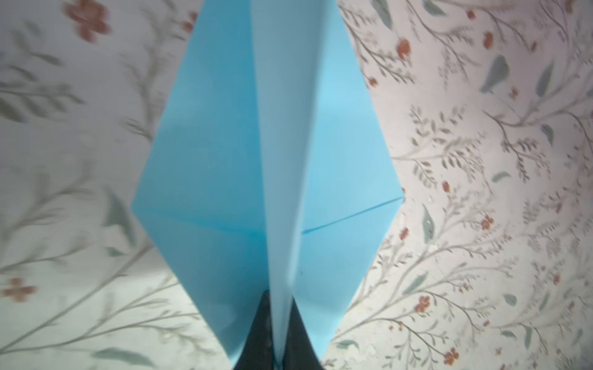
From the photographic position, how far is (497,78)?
0.16 metres

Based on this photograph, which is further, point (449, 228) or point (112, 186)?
point (449, 228)

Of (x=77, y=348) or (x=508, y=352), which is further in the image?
(x=508, y=352)

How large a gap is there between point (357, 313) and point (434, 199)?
10.2cm

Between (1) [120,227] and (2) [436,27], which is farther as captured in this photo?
(2) [436,27]

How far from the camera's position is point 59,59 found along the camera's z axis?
9.2 centimetres

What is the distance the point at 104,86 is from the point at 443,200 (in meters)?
0.23

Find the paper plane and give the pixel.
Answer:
(225, 160)

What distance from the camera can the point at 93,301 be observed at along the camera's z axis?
0.11 metres

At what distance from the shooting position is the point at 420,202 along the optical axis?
6.22 inches

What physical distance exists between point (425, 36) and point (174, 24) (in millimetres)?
155

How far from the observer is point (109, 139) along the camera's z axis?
10.1 cm

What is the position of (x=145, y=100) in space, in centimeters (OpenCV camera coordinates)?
(-6.5, -3.8, 10.2)

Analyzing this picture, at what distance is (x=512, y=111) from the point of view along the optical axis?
0.559ft

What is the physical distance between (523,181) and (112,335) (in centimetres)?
32.9

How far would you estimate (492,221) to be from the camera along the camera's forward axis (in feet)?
0.60

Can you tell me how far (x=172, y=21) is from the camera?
10.1cm

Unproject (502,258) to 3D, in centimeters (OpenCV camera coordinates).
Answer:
(20.9, 6.6, 19.4)
